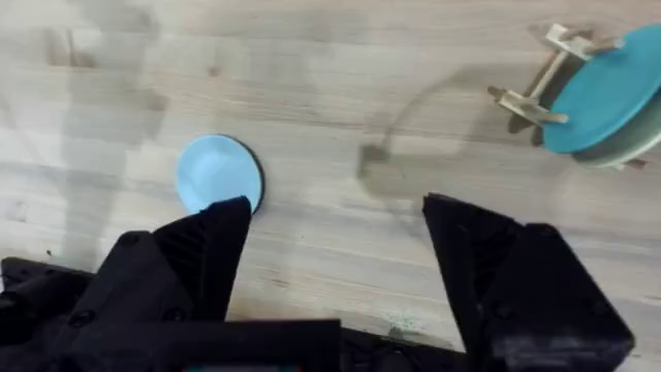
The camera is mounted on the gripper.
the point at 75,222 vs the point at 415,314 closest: The point at 415,314.
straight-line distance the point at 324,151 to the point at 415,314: 21.7 centimetres.
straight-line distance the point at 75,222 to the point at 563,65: 63.2 centimetres.
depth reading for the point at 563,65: 35.8 centimetres.
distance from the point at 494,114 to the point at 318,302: 29.6 centimetres.
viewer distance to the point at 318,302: 46.7 centimetres.
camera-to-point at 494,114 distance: 38.2 centimetres.
